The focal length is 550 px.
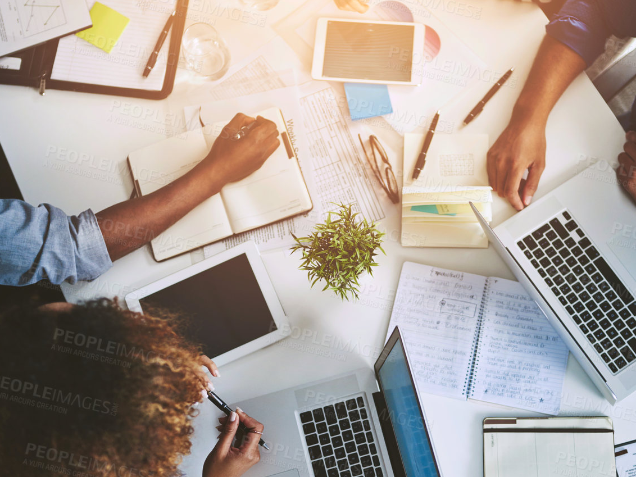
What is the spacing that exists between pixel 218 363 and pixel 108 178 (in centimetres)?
52

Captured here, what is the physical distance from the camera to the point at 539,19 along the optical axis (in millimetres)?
1349

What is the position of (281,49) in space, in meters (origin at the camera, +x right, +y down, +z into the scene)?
(-0.09, -0.48, 1.38)

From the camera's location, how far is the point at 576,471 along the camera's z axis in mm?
1137

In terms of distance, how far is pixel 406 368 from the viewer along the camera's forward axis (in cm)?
95

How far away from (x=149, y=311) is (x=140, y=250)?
15cm

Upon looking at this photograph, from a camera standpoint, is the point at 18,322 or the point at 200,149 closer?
the point at 18,322

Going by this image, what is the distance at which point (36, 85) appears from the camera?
55.7 inches

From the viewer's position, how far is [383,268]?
50.0 inches

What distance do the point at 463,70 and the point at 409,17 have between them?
194 millimetres

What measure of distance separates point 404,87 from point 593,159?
0.49 metres

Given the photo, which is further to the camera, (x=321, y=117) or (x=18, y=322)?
(x=321, y=117)

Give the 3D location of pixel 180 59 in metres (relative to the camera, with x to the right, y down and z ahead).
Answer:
(-0.34, -0.45, 1.40)

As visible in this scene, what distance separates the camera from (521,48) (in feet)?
4.39

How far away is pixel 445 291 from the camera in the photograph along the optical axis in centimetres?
124

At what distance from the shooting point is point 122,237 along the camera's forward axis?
1294 mm

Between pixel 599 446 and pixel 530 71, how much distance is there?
34.8 inches

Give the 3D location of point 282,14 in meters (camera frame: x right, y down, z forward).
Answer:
(-0.09, -0.57, 1.40)

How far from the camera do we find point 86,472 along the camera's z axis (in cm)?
105

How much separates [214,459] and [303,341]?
11.9 inches

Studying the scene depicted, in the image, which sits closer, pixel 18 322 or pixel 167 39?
pixel 18 322
